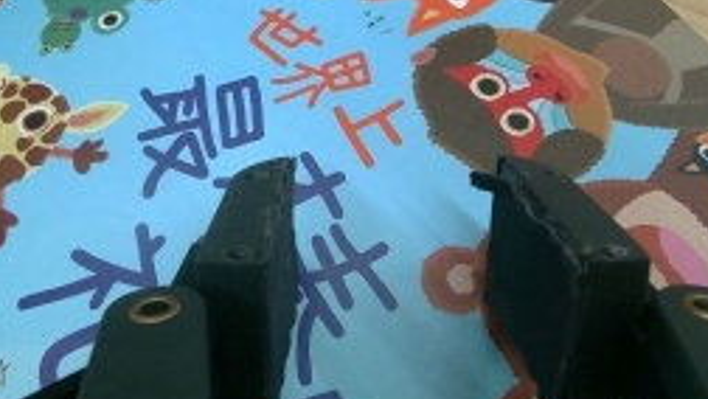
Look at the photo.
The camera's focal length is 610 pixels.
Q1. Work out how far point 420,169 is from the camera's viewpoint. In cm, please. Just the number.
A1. 12

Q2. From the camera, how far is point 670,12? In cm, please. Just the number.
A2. 14

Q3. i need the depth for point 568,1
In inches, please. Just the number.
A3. 6

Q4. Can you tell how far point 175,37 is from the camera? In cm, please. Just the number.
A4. 14

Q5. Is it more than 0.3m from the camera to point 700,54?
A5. Nope

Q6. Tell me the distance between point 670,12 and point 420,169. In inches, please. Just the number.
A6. 3

